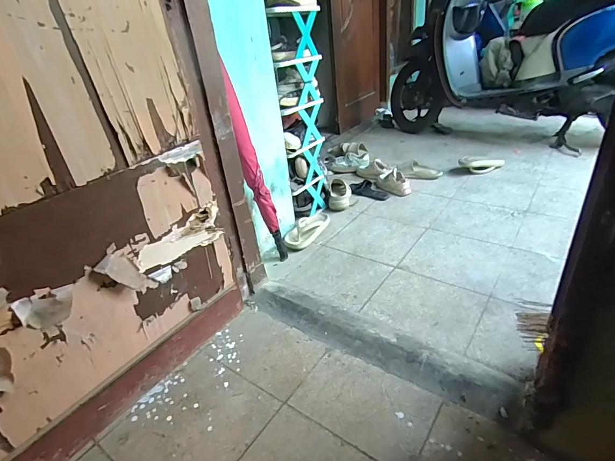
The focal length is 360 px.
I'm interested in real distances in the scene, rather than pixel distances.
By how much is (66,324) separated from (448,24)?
100.30 inches

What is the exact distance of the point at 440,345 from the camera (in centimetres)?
96.2

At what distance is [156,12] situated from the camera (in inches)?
29.62

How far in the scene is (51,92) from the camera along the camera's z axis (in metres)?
0.633

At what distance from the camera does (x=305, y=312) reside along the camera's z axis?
3.620ft

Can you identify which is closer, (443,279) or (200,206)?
(200,206)

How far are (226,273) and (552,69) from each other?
87.98 inches

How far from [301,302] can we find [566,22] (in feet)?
7.378

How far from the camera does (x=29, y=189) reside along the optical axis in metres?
0.638

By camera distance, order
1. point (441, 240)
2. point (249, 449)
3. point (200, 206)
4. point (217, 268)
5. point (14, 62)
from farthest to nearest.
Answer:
point (441, 240)
point (217, 268)
point (200, 206)
point (249, 449)
point (14, 62)

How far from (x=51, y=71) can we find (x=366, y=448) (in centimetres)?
93.1

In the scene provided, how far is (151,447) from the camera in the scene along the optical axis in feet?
2.674

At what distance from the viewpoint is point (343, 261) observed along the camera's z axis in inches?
53.15

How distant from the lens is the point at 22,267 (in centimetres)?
65.9

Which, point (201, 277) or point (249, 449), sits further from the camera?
point (201, 277)

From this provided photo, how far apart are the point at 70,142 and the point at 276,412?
0.714m

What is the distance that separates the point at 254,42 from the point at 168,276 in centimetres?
78.7

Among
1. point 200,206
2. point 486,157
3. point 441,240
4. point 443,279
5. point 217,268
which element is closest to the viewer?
point 200,206

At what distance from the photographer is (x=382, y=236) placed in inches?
57.95

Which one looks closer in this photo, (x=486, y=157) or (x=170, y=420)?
(x=170, y=420)

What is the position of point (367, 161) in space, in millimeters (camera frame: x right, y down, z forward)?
(358, -406, 2150)

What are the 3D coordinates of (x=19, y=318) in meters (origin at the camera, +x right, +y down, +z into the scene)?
(-0.526, 0.161, 0.662)

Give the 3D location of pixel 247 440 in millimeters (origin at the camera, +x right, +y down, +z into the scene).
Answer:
(-133, 463, 800)
